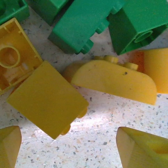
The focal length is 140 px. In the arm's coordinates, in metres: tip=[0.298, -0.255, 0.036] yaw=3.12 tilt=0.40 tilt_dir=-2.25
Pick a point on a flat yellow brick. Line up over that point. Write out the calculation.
Flat yellow brick: at (47, 98)
Spot straight below the gripper: (68, 133)
Error right in the image ≈ -0.014 m
Error up in the image ≈ 0.029 m
Image right, in the arm's axes = (cos(yaw), sin(yaw)) = (cos(3.12), sin(3.12)) = (-1.000, 0.022)
Image up, in the arm's axes = (-sin(yaw), cos(yaw)) = (-0.022, -1.000)
Move = error right × image right + error up × image up = -0.014 × (-1.000, 0.022) + 0.029 × (-0.022, -1.000) = (0.013, -0.029) m
New position = tip + move = (0.298, -0.255) + (0.013, -0.029) = (0.311, -0.284) m
Length of the move = √(0.013² + (-0.029)²) = 0.032 m
Lined up already (within 0.02 m)? 0.032 ≥ 0.02, so no
